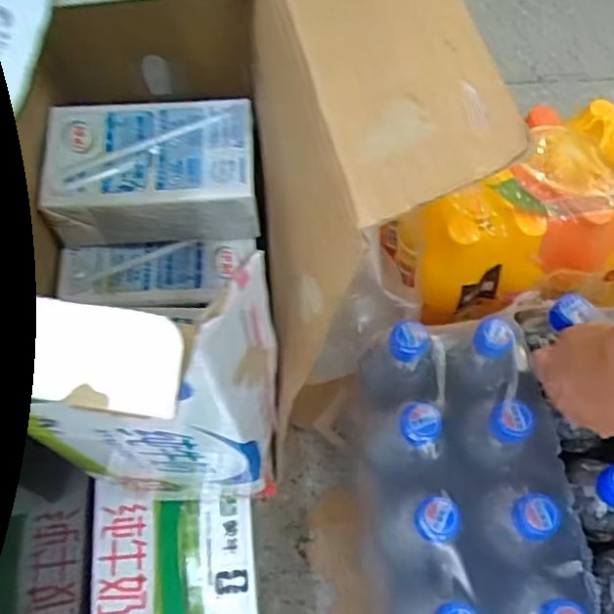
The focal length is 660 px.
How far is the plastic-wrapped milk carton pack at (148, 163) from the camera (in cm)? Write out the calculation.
Edges: (40, 177), (254, 167)
True span ≈ 11.6 cm
Apparent span = √((254 − 40)² + (177 − 167)²) = 214 px
Depth = focal length × true span ÷ apparent span = 660 × 11.6 ÷ 214 = 35.8 cm
